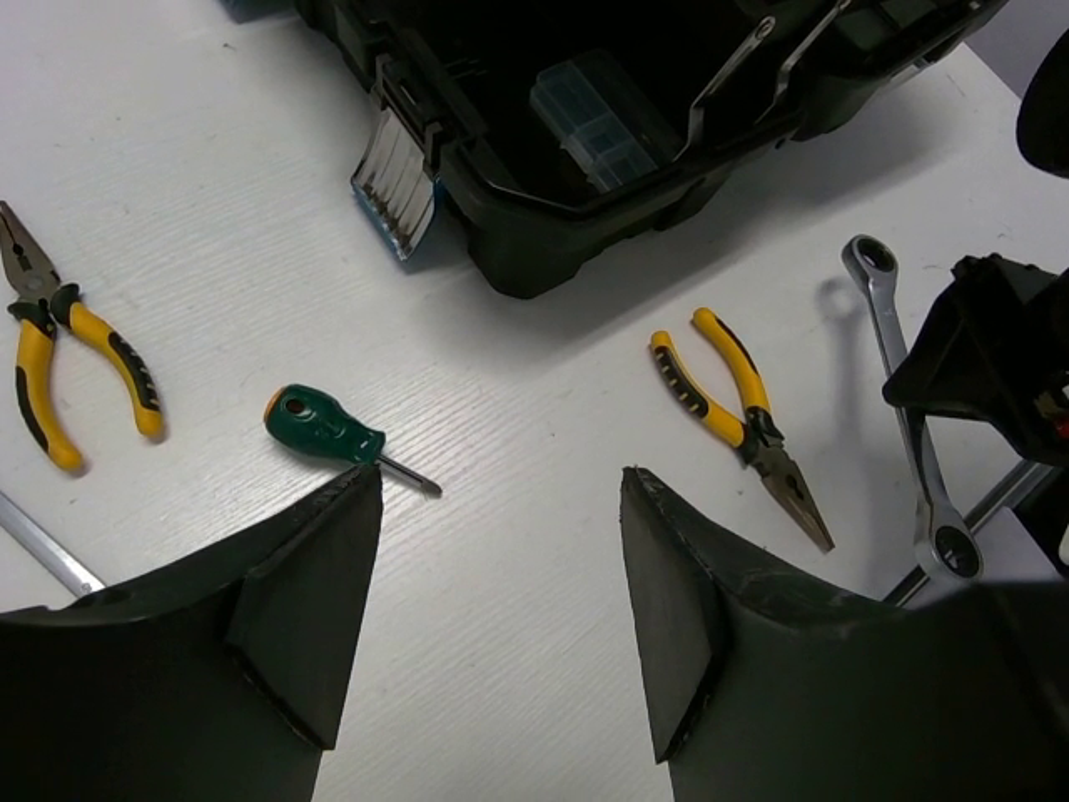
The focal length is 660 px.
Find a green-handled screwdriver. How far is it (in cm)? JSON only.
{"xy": [306, 418], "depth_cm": 32.7}
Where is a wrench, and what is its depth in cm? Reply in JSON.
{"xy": [947, 555], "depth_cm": 34.2}
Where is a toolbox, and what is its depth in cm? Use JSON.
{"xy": [573, 126], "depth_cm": 43.9}
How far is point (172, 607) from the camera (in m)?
0.068
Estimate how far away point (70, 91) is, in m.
0.396
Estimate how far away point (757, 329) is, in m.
0.440
